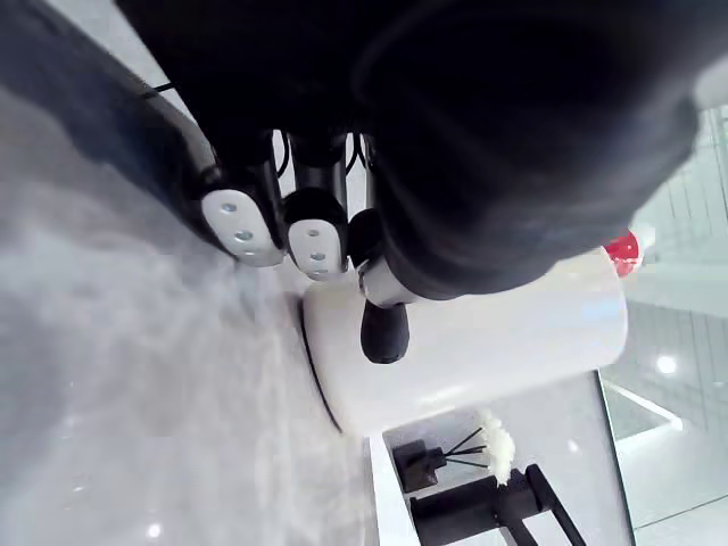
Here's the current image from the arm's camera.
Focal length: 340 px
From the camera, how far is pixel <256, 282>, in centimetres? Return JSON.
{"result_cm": 12.8}
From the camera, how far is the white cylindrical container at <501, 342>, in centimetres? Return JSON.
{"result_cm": 16.8}
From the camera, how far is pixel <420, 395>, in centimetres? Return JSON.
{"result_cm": 16.9}
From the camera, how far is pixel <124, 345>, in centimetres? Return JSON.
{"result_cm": 6.0}
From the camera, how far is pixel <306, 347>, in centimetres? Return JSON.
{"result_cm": 16.6}
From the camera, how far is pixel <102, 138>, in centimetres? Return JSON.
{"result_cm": 7.9}
